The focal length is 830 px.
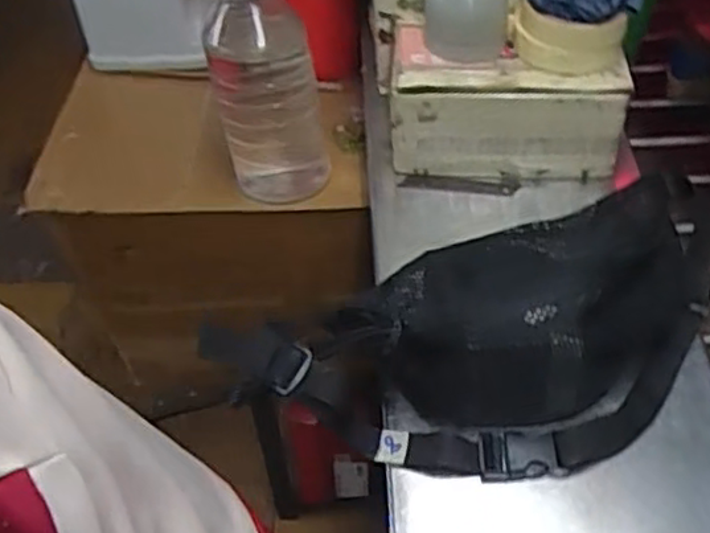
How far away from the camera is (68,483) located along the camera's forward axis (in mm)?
245

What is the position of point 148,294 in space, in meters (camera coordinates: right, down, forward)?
(-0.211, 0.032, 0.906)

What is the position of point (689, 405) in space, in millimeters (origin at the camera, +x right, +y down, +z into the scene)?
(232, 96, 542)

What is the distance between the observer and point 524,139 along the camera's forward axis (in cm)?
69.0

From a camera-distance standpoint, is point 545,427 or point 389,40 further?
point 389,40

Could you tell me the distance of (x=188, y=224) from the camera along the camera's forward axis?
84.4cm

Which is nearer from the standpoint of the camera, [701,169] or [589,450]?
[589,450]

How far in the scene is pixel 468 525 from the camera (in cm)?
49.1

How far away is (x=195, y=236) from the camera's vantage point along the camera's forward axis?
0.84 m

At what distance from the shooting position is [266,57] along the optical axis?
75.9 centimetres

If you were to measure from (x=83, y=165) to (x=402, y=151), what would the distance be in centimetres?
43.2

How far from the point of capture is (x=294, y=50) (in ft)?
2.55

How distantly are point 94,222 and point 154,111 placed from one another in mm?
192

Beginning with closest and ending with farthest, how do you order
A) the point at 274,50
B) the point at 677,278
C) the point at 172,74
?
the point at 677,278 < the point at 274,50 < the point at 172,74

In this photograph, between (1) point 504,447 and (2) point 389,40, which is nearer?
(1) point 504,447

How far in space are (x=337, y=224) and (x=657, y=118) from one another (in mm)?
353

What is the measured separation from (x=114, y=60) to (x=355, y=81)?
270mm

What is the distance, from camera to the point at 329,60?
3.092ft

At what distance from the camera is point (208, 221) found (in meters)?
0.84

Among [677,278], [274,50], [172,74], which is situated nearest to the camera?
[677,278]

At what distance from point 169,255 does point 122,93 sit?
0.25 meters

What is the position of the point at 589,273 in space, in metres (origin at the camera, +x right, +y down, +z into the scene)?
(0.147, 0.004, 0.505)

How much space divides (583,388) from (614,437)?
0.04 m
